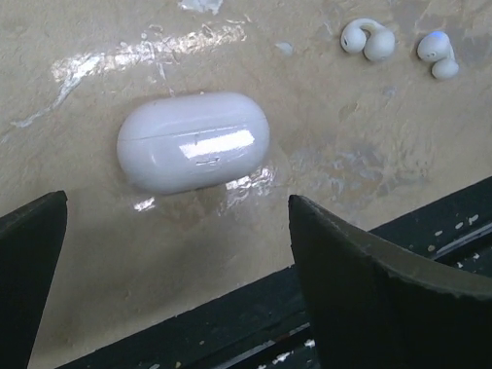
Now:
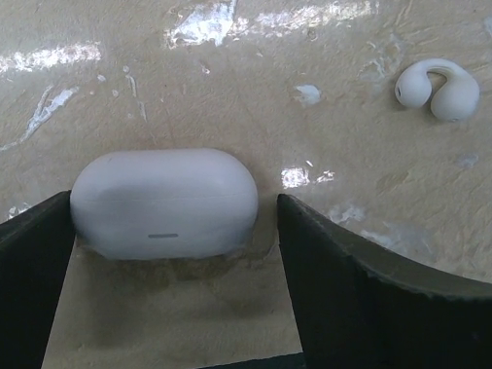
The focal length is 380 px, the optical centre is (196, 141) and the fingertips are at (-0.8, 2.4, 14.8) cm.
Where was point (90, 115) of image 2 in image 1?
[117, 77]
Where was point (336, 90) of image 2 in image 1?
[302, 45]
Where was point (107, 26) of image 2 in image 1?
[124, 0]
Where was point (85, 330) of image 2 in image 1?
[130, 277]
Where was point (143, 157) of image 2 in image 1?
[180, 100]
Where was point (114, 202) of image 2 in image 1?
[164, 138]
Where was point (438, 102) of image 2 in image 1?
[369, 49]
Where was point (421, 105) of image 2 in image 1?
[360, 51]
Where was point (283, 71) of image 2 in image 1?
[265, 33]
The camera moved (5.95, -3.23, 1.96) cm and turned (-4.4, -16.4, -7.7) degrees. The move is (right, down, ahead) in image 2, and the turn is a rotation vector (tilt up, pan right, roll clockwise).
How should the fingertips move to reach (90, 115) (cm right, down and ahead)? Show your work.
Same point in image 1: (117, 77)
Lens distortion: small
Without the rotation = (117, 77) rotated by (4.4, 16.4, 7.7) degrees = (238, 45)
Disparity in x = 238 - 90 = 148 px
Pixels from centre = 238 - 196 = 42 px
Depth = (focal length · move right - pixels from centre · move ahead) / disparity = (380 · 5.95 - 42 · 1.96) / 148 = (2261 - 82.32) / 148 = 2178.68 / 148 = 14.7 cm
Right of the camera = (x - centre x) · depth / focal length = (90 - 196) · 14.7 / 380 = -4.1 cm
Down from the camera = (y - centre y) · depth / focal length = (115 - 141) · 14.7 / 380 = -1.0 cm
Offset = (right, down, depth) - fingertips = (-4.1, -1.0, 14.7) - (-0.8, 2.4, 14.8) = (-3.3, -3.4, -0.1) cm
Between the fingers? no
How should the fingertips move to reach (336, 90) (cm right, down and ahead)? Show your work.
Same point in image 1: (302, 45)
Lens distortion: small
Without the rotation = (302, 45) rotated by (4.4, 16.4, 7.7) degrees = (455, 23)
Disparity in x = 455 - 336 = 119 px
Pixels from centre = 455 - 196 = 259 px
Depth = (focal length · move right - pixels from centre · move ahead) / disparity = (380 · 5.95 - 259 · 1.96) / 119 = (2261 - 507.64) / 119 = 1753.36 / 119 = 14.7 cm
Right of the camera = (x - centre x) · depth / focal length = (336 - 196) · 14.7 / 380 = 5.4 cm
Down from the camera = (y - centre y) · depth / focal length = (90 - 141) · 14.7 / 380 = -2.0 cm
Offset = (right, down, depth) - fingertips = (5.4, -2.0, 14.7) - (-0.8, 2.4, 14.8) = (6.2, -4.4, -0.1) cm
Between the fingers? no
